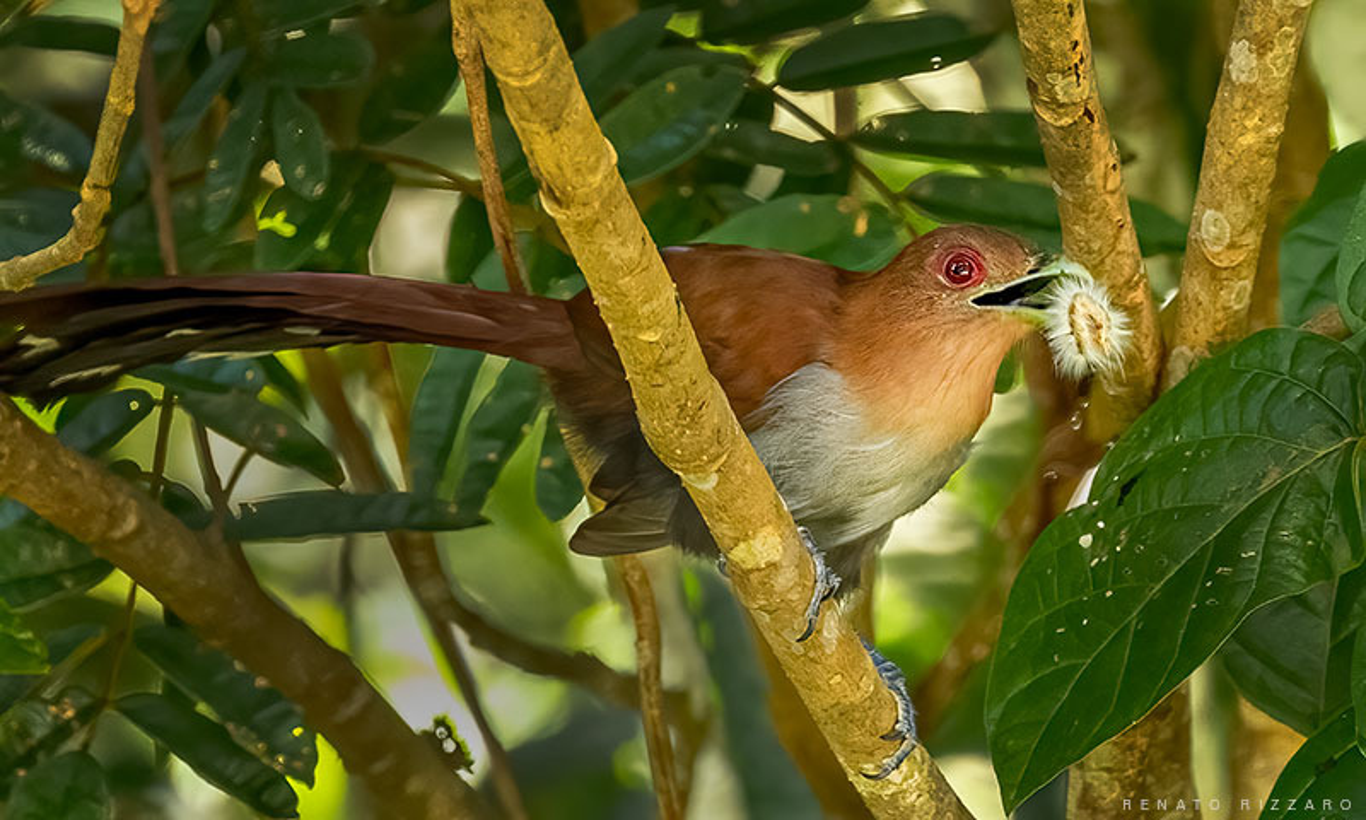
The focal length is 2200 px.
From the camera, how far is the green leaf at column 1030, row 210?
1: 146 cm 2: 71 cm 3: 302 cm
2: 71 cm
